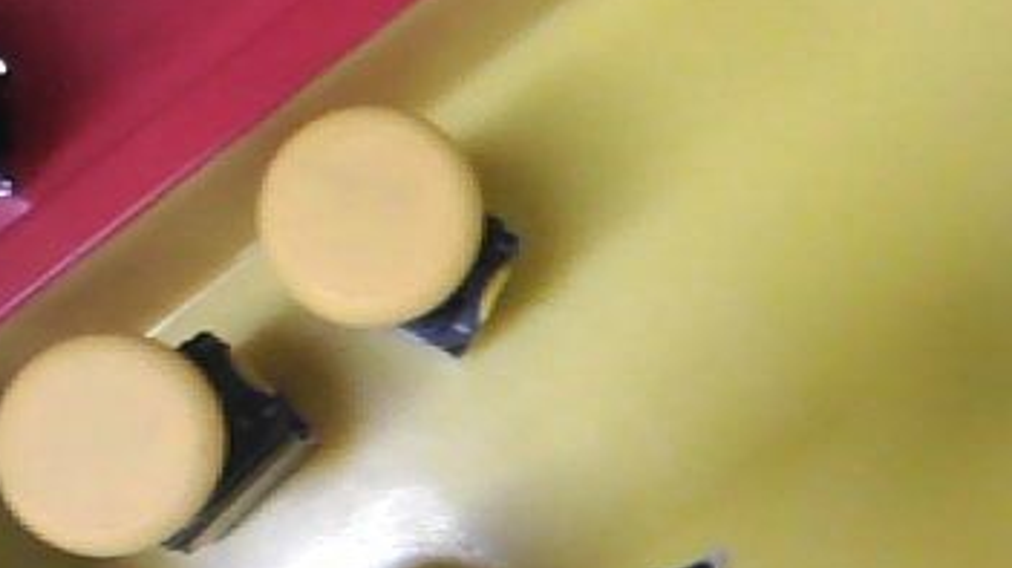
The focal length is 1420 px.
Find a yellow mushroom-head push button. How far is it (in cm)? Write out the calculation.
Pixel: (379, 237)
Endpoints: (353, 325), (421, 120)
Size in the image = √((421 - 353)² + (325 - 120)²) = 216 px
Actual size ≈ 3.8 cm
Distance = focal length × actual size / size in the image = 1420 × 3.8 / 216 = 25.0 cm
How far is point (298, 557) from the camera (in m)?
0.321
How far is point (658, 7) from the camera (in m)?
0.322
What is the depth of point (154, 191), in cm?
28.9
